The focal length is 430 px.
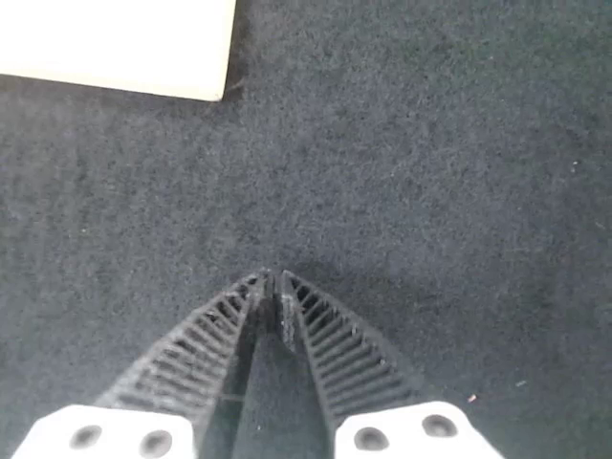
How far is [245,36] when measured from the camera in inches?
5.72

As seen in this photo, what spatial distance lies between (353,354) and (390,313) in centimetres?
5.7

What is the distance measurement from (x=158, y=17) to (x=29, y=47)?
43 millimetres

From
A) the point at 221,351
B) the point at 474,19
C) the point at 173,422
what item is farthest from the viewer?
the point at 474,19

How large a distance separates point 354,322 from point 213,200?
6.9 centimetres

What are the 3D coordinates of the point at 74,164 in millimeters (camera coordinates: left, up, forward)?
(76, 20, 147)

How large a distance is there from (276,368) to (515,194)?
10.1 centimetres

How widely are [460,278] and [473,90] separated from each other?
0.209 ft

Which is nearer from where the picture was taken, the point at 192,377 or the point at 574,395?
the point at 192,377

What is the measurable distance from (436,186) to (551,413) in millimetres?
87

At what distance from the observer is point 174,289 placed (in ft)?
0.49

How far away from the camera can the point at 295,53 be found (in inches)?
5.78

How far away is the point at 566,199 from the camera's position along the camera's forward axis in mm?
147

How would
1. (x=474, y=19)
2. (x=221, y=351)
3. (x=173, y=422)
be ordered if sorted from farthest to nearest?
(x=474, y=19), (x=221, y=351), (x=173, y=422)

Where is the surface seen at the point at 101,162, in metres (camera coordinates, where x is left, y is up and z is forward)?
(0.067, 0.021, 0.147)

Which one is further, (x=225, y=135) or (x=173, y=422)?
(x=225, y=135)

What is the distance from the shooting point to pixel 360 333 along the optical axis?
100mm

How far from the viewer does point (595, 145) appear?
0.15 m

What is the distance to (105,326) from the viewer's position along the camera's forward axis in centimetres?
14.8

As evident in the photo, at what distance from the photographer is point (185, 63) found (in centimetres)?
14.2

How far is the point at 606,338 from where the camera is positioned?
148mm

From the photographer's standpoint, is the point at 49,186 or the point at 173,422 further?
the point at 49,186

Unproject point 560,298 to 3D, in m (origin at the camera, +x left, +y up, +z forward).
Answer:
(-0.088, -0.026, 0.148)
